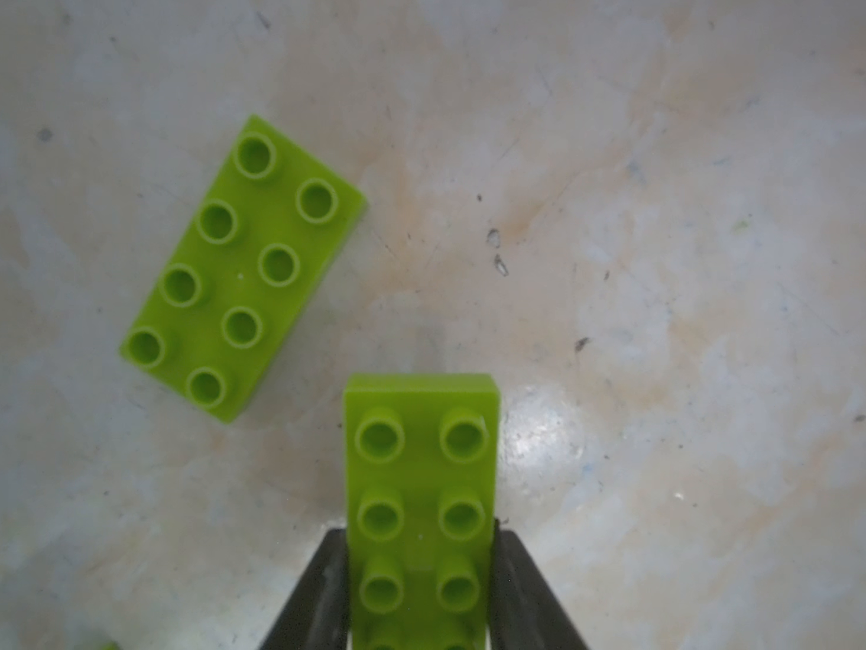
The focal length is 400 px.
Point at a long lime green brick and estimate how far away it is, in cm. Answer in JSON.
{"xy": [279, 210], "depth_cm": 8.9}
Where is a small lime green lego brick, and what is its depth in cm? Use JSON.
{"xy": [421, 421], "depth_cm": 7.3}
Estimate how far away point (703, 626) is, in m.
0.117
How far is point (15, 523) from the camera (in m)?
0.106
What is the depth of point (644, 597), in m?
0.115
